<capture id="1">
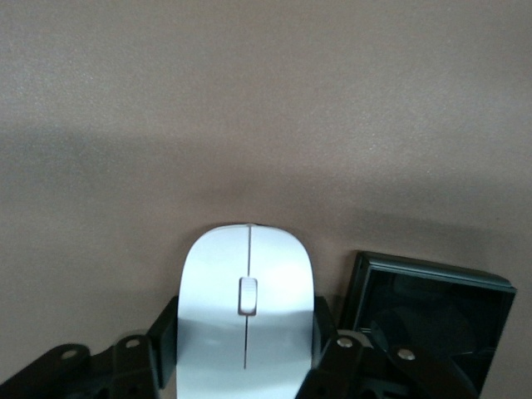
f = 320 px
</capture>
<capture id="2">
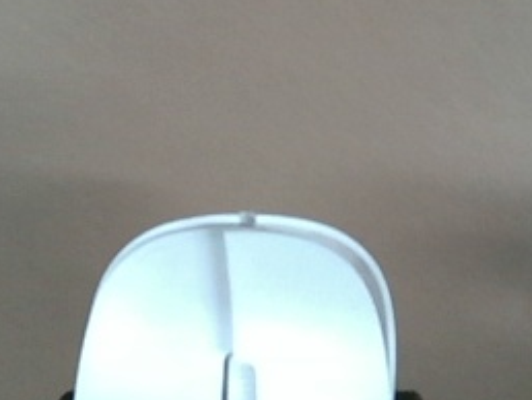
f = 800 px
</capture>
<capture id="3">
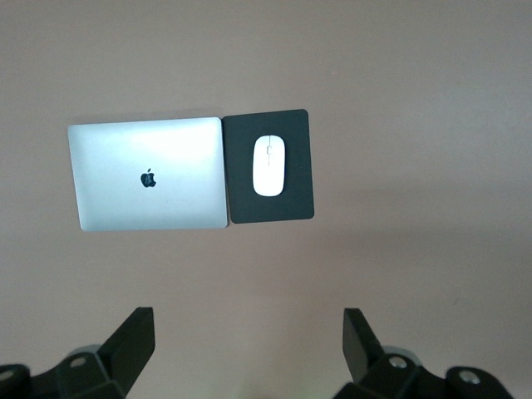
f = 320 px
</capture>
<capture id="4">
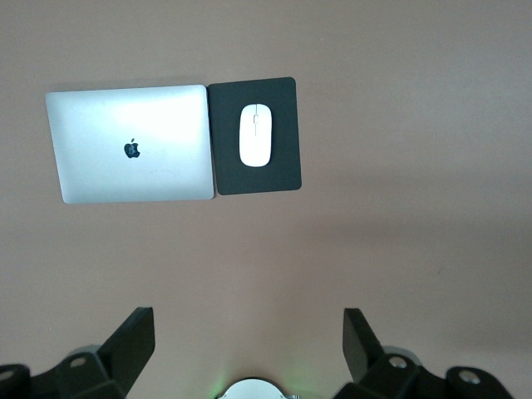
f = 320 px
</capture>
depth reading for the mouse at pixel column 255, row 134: 0.59 m
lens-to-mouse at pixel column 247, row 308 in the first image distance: 0.13 m
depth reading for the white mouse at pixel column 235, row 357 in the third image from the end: 0.14 m
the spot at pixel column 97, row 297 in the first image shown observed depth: 0.15 m
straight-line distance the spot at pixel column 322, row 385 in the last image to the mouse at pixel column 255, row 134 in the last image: 0.57 m
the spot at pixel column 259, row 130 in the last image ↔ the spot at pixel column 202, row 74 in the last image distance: 0.15 m
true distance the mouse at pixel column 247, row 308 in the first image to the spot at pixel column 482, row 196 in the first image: 0.12 m
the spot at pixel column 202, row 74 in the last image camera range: 0.59 m
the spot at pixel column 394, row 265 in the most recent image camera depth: 0.65 m
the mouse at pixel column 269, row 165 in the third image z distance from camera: 0.60 m
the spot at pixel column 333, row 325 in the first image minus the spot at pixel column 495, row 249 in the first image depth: -0.03 m
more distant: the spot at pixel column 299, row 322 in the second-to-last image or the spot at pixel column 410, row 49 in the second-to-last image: The spot at pixel column 299, row 322 in the second-to-last image
